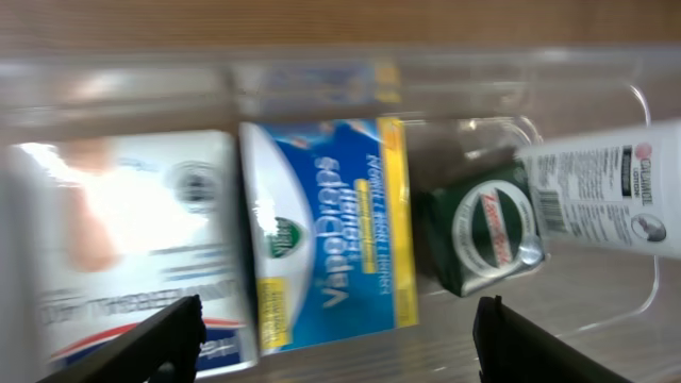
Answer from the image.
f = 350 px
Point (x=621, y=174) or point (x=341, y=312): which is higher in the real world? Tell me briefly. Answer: It's point (x=621, y=174).
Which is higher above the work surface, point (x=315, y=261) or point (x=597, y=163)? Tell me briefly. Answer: Point (x=597, y=163) is higher.
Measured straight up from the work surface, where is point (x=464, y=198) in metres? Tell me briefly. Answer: Its height is 0.031 m.
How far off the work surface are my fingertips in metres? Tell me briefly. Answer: I'd estimate 0.106 m.
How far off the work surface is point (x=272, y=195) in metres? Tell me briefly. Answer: Its height is 0.034 m.
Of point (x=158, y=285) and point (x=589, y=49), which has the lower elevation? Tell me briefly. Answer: It's point (x=589, y=49).
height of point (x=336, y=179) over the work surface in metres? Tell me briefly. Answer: It's 0.033 m up.
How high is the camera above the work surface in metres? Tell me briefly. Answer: The camera is at 0.199 m.
